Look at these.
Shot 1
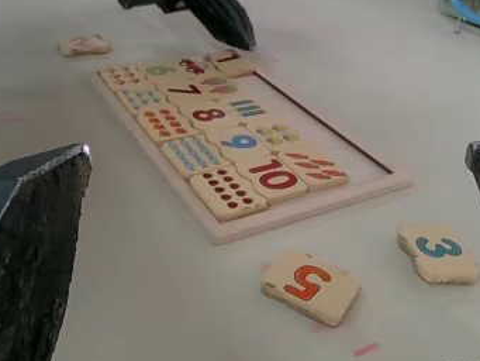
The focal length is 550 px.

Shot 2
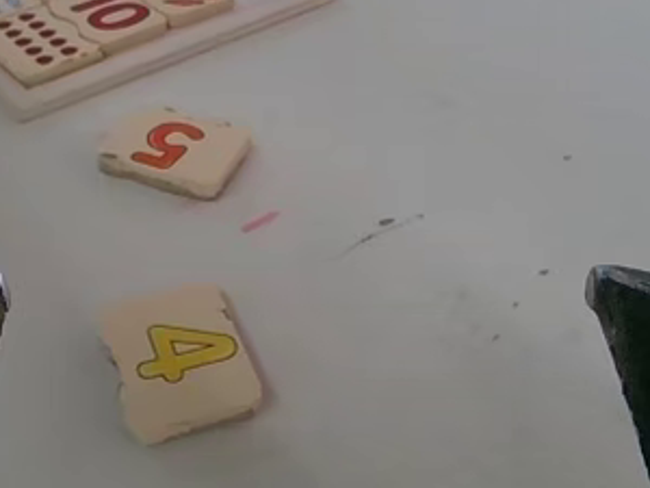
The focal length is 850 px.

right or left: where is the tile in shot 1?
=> right
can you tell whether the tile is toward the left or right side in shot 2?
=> left
